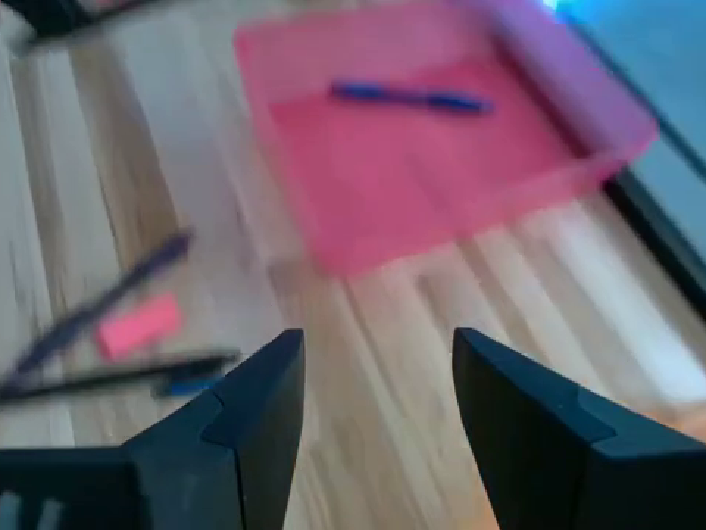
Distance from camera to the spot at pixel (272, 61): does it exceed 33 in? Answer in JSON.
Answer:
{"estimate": false}
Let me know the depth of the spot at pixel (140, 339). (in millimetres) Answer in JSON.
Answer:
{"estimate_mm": 283}
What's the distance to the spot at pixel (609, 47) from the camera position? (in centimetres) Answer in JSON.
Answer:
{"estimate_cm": 50.0}
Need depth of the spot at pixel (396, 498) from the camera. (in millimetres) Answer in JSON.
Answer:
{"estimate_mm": 266}
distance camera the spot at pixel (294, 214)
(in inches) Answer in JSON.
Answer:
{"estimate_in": 13.4}
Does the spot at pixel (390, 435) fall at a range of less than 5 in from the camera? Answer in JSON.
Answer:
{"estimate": false}
